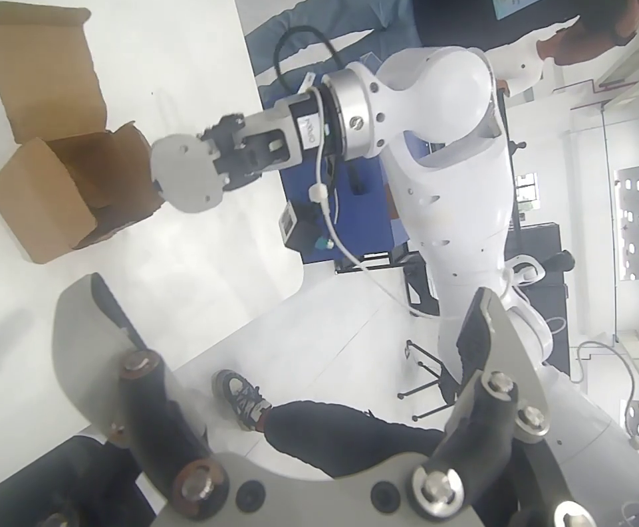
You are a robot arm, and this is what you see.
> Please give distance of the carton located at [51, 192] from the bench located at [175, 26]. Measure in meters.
~0.363m
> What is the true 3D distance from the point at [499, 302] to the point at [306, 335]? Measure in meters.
Around 1.740m, point to point.
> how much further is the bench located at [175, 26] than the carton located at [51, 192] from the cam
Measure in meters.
0.221m farther.
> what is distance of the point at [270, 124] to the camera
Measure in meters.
0.252m or so.
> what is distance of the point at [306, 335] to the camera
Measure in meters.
Depth: 1.802m.
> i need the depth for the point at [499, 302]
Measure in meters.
Roughly 0.113m from the viewpoint.
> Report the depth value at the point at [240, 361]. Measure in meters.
The point at [240, 361] sits about 1.366m away.
